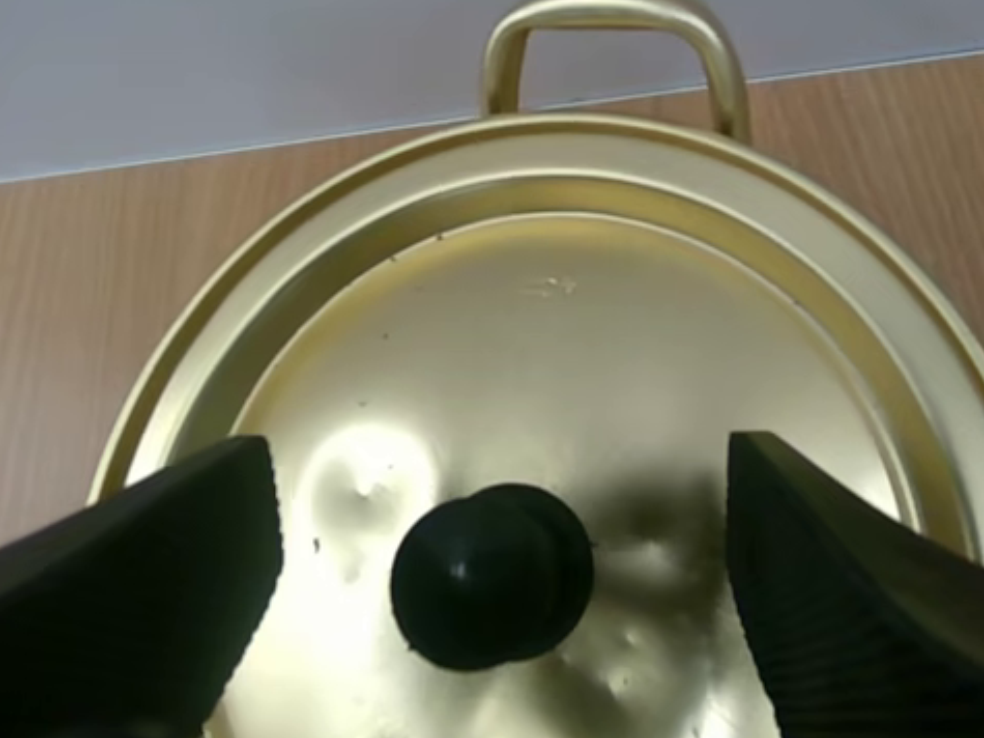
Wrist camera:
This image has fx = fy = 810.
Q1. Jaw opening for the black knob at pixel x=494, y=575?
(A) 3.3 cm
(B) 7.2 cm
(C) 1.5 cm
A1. (A) 3.3 cm

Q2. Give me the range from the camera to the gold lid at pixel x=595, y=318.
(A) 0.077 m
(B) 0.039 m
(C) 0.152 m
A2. (C) 0.152 m

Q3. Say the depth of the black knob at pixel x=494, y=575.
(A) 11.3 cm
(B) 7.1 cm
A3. (A) 11.3 cm

